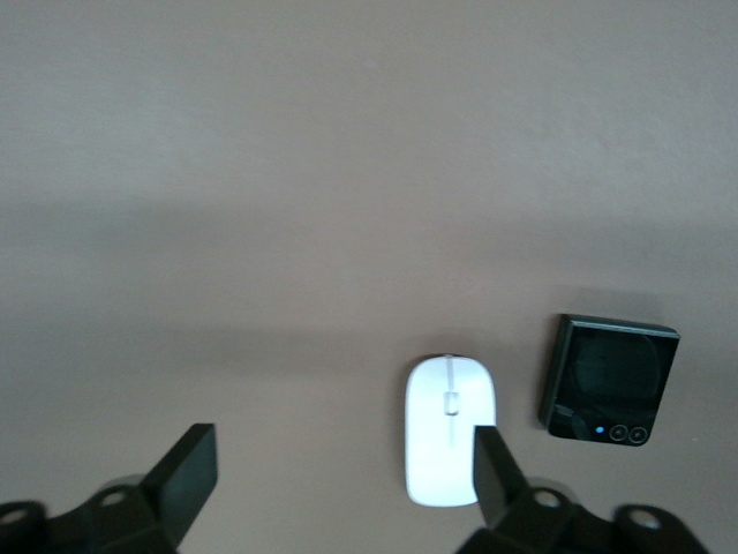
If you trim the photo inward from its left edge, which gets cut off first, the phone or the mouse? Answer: the mouse
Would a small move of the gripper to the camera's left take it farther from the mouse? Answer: yes
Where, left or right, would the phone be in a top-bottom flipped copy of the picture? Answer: right
